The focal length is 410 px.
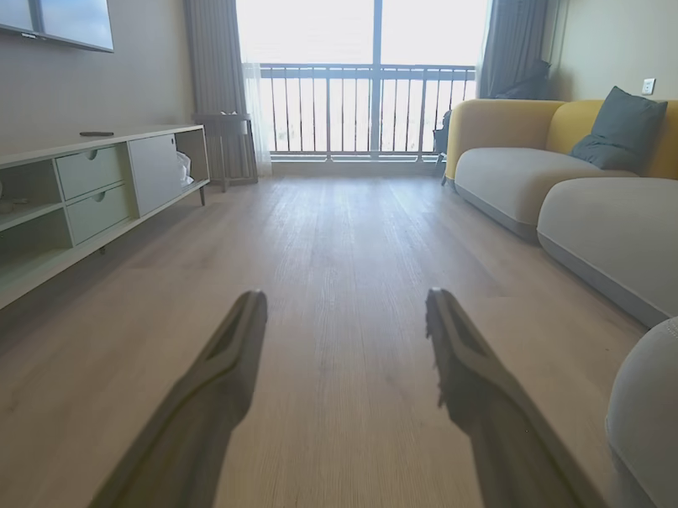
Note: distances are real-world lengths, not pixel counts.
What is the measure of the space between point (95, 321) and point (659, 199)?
1736 millimetres

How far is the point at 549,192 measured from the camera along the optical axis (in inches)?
62.70

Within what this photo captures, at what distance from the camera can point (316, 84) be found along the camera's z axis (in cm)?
338.4

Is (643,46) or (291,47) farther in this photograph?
(291,47)

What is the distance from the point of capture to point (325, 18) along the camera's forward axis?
3.212 meters

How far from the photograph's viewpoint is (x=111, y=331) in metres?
1.226

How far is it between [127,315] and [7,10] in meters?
1.071

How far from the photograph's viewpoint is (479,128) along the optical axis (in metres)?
2.649

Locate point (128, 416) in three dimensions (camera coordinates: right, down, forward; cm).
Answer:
(-45.1, 35.0, 89.2)

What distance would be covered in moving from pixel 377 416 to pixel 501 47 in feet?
10.611

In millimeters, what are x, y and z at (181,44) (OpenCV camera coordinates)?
(-1106, -1472, 2897)

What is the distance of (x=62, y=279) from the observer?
1578 mm

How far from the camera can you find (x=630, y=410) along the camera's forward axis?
0.581m

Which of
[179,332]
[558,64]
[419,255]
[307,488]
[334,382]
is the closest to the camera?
[307,488]

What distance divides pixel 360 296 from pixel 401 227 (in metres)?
0.803

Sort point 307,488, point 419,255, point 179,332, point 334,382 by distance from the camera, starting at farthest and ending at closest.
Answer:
1. point 419,255
2. point 179,332
3. point 334,382
4. point 307,488

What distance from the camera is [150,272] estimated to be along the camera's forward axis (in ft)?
5.350

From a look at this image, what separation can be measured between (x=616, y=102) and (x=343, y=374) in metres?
1.832

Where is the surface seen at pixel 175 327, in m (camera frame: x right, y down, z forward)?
(-0.483, 0.219, 1.234)

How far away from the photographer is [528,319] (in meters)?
1.221

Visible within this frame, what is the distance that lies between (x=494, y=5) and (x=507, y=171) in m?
1.856

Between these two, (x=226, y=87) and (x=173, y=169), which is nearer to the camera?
(x=173, y=169)

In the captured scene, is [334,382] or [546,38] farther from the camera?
[546,38]
